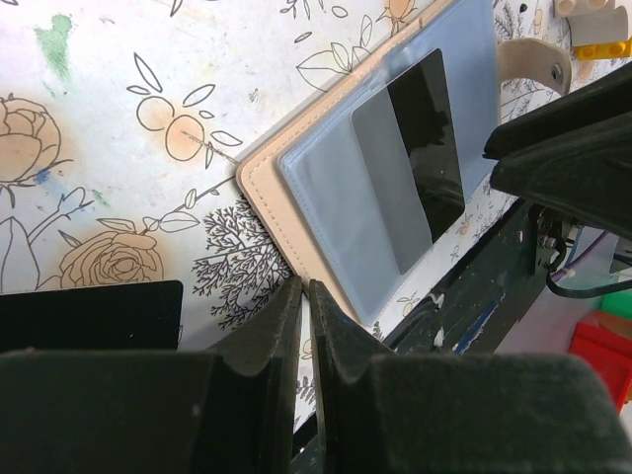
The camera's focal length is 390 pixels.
<question>Estimate how far the surface at x=464, y=439 lies from the surface at x=169, y=192 in the physical scene. (in mm) Roughly is fine.</question>
<answer>99 mm</answer>
<question>Of the surface at x=191, y=228 and the surface at x=521, y=134, is the latter farther from the camera? Return a boolean.</question>
<answer>true</answer>
<question>Verify: the surface at x=288, y=319 has smaller depth from the camera than the surface at x=464, y=439. Return a boolean.</question>
<answer>false</answer>
<question>In terms of depth, which comes first from the camera: the surface at x=623, y=350 or the surface at x=118, y=115?</question>
<answer>the surface at x=118, y=115</answer>
